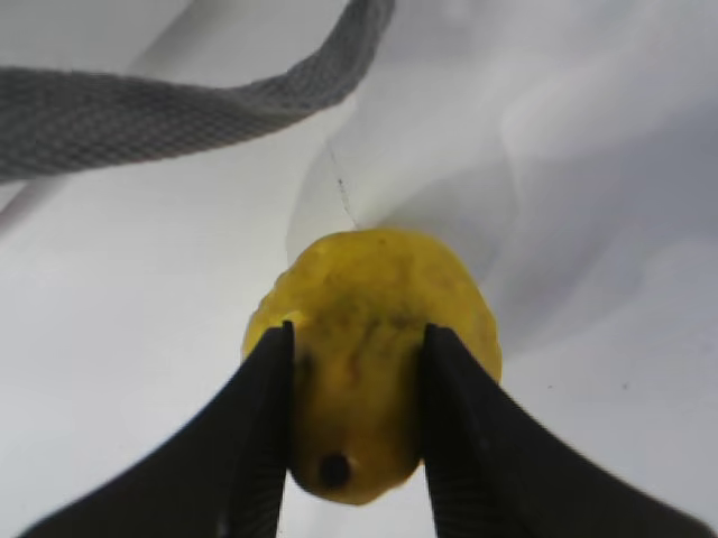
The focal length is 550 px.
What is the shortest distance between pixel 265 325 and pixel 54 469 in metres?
0.17

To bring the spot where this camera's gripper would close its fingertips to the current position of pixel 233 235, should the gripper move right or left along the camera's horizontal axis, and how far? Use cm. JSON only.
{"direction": "left", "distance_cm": 4.6}

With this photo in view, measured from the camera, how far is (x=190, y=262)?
206 mm

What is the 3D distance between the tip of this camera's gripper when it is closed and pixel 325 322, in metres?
0.01

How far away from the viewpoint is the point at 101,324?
0.705ft

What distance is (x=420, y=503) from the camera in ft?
0.76

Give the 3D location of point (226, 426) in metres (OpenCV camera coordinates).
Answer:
(-0.020, 0.026, 0.080)

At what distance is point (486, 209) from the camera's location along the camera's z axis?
197mm

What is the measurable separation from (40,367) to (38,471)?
0.05m

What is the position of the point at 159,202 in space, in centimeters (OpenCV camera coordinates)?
(-7.3, -1.7, 20.0)

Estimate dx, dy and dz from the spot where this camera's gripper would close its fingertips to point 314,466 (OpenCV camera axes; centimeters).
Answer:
(-0.7, 1.3, -2.3)

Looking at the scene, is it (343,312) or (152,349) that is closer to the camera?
(343,312)

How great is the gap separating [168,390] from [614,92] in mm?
198

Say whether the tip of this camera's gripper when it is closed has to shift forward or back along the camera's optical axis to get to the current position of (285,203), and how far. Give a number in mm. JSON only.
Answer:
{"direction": "forward", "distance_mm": 77}

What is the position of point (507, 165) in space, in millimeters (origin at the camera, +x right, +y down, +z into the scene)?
(51, -29, 192)

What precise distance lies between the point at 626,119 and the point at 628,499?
0.506ft

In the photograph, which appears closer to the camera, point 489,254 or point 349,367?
point 349,367

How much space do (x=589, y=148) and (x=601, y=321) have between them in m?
0.07

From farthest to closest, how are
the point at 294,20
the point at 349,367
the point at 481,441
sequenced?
1. the point at 294,20
2. the point at 349,367
3. the point at 481,441

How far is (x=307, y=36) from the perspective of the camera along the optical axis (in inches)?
7.12

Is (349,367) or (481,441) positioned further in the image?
(349,367)

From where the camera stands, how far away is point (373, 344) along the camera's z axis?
10.7 centimetres

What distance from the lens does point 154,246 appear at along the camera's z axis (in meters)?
0.20

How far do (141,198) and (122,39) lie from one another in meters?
0.05

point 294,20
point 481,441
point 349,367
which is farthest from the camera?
point 294,20

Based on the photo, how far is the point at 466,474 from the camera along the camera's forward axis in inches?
3.02

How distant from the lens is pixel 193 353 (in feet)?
0.71
